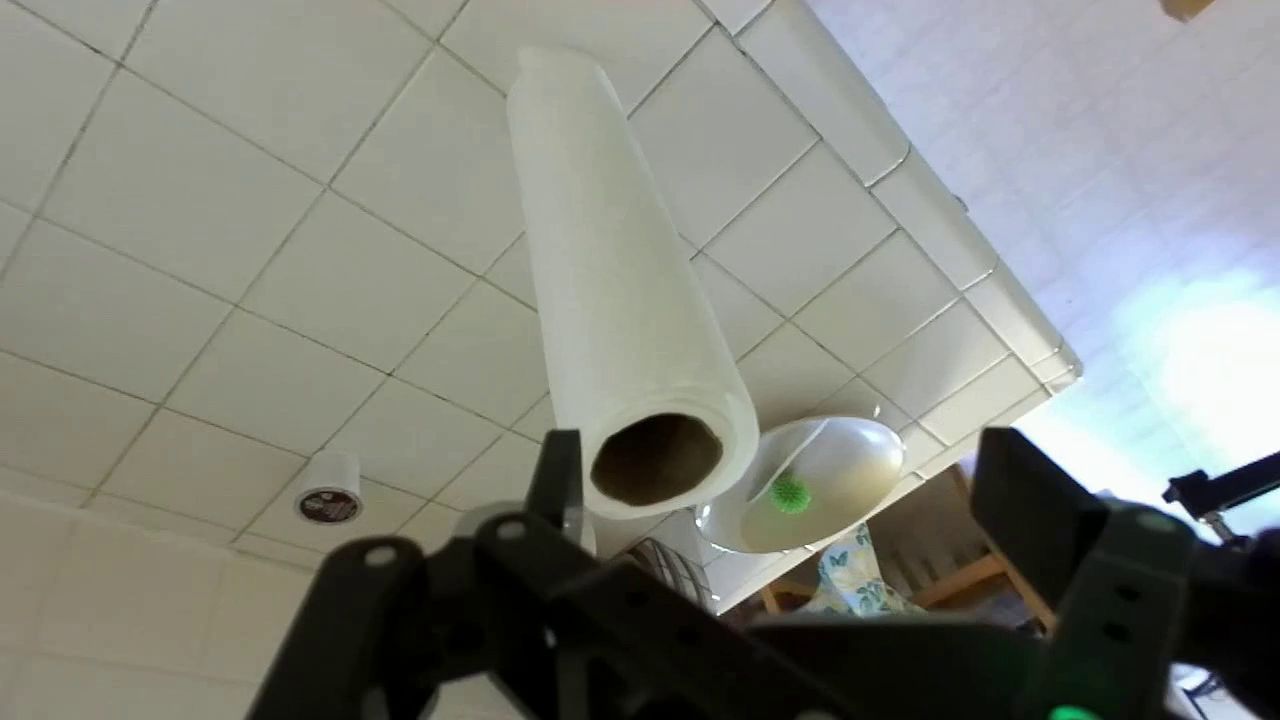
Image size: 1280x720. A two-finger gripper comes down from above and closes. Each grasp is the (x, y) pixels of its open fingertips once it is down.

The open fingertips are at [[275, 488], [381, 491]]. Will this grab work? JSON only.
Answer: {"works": true}

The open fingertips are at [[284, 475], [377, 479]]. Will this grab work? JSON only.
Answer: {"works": true}

